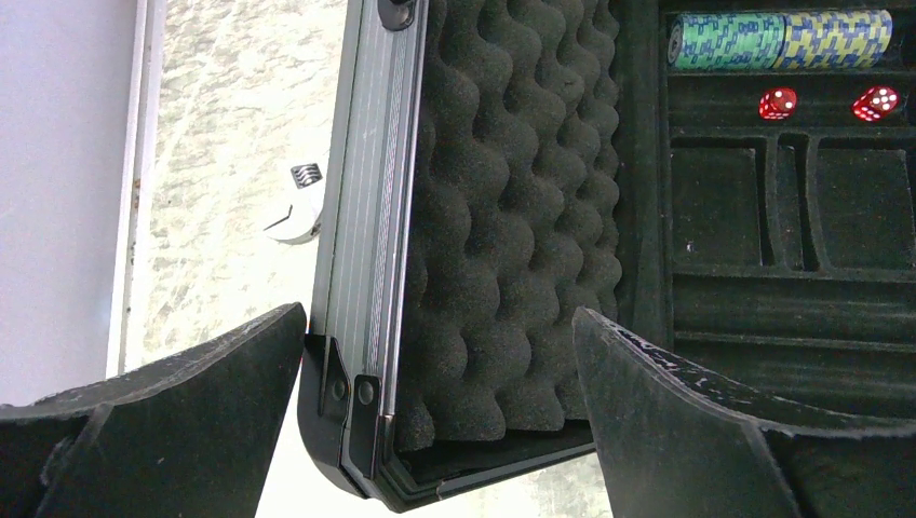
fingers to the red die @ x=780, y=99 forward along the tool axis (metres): 0.226
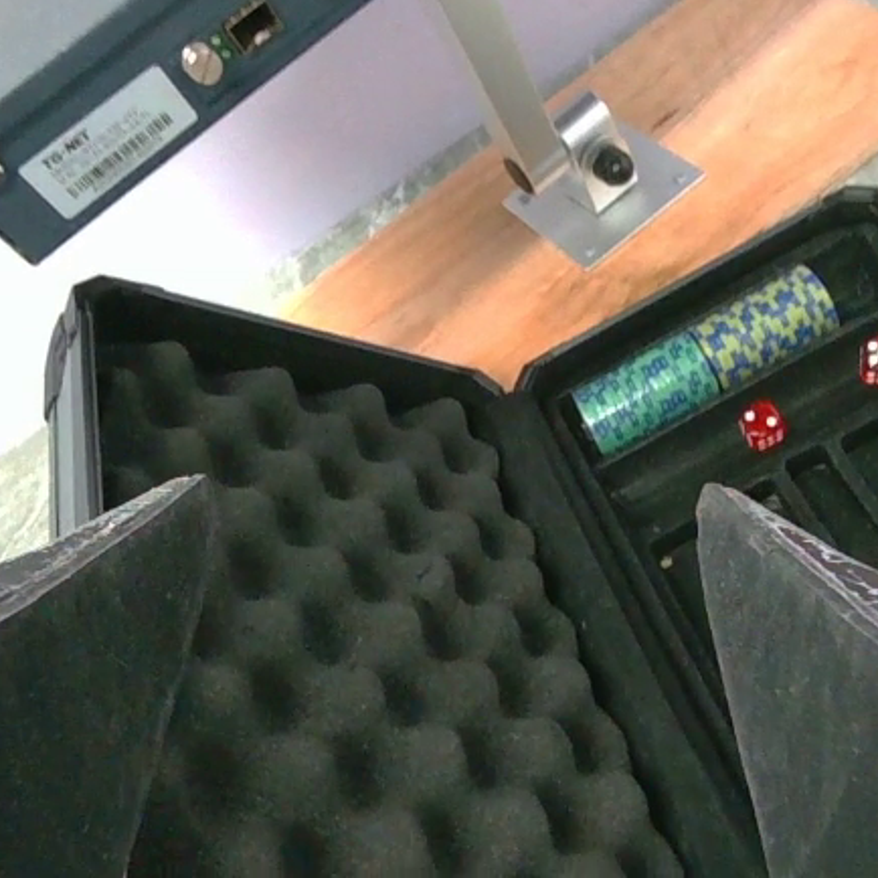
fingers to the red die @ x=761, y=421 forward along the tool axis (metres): 0.182
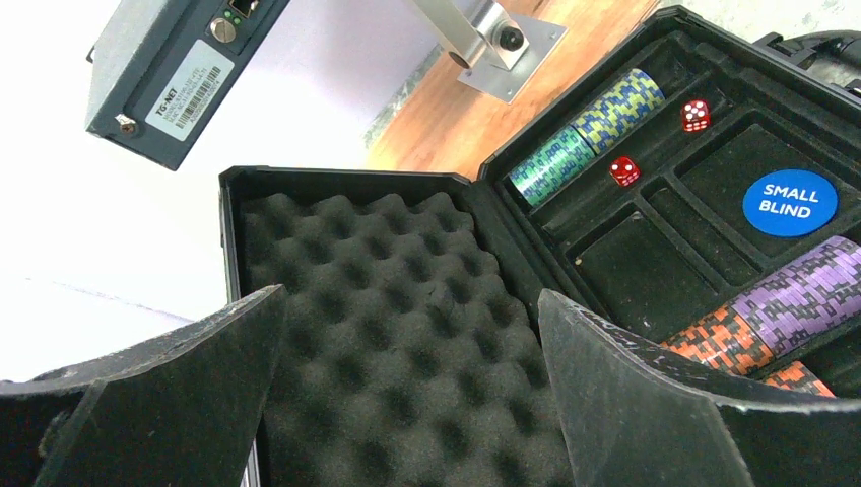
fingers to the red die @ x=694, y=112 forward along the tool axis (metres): 0.214
